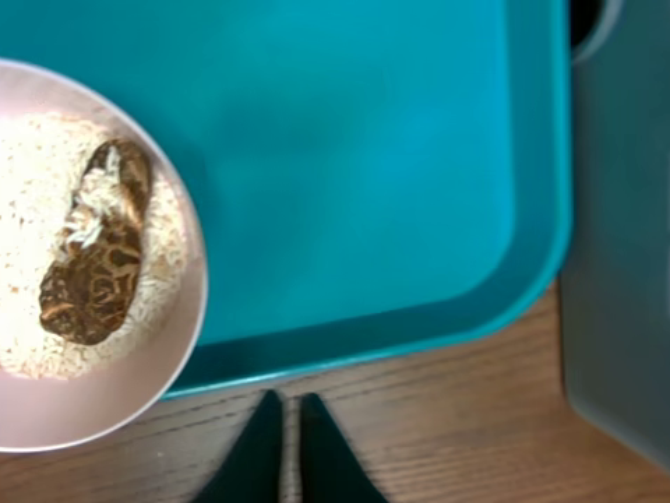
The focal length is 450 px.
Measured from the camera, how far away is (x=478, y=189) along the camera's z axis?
0.19 m

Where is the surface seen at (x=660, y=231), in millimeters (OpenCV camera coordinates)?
(105, -7, 156)

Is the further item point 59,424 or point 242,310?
point 242,310

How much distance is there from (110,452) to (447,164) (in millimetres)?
191

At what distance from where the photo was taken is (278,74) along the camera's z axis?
170mm

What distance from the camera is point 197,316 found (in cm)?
13.5

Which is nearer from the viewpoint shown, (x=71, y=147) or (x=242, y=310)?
(x=71, y=147)

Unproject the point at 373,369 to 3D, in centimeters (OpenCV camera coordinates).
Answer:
(1.7, 5.3, 20.4)

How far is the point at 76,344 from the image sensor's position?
16.1 cm

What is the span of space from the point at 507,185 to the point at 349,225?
0.222ft

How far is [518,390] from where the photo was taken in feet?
0.72

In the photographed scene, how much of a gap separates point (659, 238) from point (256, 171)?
0.14 metres

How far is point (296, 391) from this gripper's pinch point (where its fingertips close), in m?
0.11

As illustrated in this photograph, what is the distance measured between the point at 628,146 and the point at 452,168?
5.8cm

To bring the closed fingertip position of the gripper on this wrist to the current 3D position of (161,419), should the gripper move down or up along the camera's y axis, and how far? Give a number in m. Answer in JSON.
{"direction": "down", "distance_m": 0.040}

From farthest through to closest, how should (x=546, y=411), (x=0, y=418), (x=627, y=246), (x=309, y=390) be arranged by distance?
1. (x=546, y=411)
2. (x=309, y=390)
3. (x=627, y=246)
4. (x=0, y=418)

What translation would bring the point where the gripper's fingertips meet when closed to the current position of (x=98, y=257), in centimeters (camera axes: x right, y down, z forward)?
(-6.6, -3.2, 4.4)

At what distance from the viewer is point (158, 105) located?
0.17 meters

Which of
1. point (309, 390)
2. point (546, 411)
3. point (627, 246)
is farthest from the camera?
point (546, 411)

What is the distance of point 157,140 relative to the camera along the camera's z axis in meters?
0.17

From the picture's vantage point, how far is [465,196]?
0.631 ft

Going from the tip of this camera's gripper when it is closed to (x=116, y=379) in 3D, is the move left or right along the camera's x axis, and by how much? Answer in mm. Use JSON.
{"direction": "left", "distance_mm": 69}

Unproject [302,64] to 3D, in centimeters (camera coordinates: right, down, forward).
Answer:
(-1.3, -7.0, 17.1)

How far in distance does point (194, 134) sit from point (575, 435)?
0.22 m

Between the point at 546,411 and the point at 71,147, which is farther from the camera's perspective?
the point at 546,411

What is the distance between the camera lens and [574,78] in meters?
0.18

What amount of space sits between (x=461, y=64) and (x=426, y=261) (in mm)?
79
